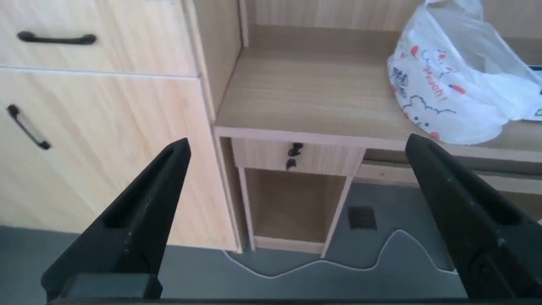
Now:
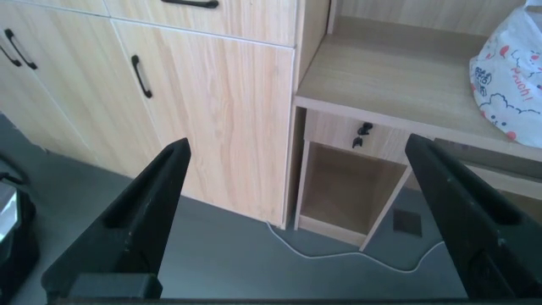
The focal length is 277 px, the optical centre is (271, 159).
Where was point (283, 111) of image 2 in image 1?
[205, 143]
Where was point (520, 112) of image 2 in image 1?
[438, 112]
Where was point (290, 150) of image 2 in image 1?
[225, 179]
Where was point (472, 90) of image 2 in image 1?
[394, 91]
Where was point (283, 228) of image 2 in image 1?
[240, 252]
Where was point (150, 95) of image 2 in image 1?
[47, 146]
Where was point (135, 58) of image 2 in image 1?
[12, 108]
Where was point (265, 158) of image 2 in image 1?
[200, 192]
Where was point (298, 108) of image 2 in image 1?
[221, 138]
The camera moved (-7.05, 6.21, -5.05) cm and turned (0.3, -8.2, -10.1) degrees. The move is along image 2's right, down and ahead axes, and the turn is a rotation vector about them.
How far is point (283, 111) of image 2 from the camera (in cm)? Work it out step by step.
In image 1: (205, 143)
Lens distortion: small
Without the rotation = (205, 143) rotated by (-0.3, 8.2, 10.1) degrees = (249, 137)
Shift in x = 249 - 283 = -34 px
Pixels from centre = 249 - 271 = -22 px
Depth = (focal length * move right - pixels from centre * move ahead) / shift = (277 * (-7.05) - (-22) * (-5.05)) / (-34) = (-1952.85 - 111.1) / (-34) = -2063.95 / (-34) = 60.7 cm
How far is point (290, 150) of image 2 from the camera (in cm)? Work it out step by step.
In image 1: (225, 179)
Lens distortion: small
Without the rotation = (225, 179) rotated by (-0.3, 8.2, 10.1) degrees = (262, 175)
Shift in x = 262 - 290 = -28 px
Pixels from centre = 262 - 271 = -9 px
Depth = (focal length * move right - pixels from centre * move ahead) / shift = (277 * (-7.05) - (-9) * (-5.05)) / (-28) = (-1952.85 - 45.45) / (-28) = -1998.3 / (-28) = 71.4 cm
